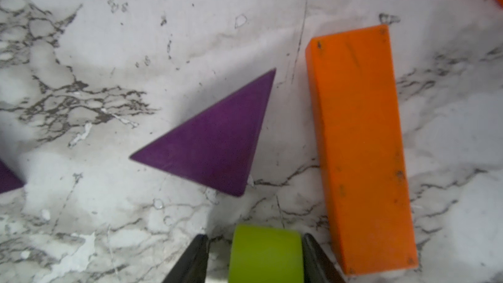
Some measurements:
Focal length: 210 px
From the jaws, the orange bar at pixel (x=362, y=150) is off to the right as seen in the photo.
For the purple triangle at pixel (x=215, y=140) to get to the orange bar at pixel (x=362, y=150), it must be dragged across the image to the right.
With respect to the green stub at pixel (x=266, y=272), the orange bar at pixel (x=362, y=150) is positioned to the right in the frame.
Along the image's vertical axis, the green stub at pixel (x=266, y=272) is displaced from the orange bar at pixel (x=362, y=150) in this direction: down.
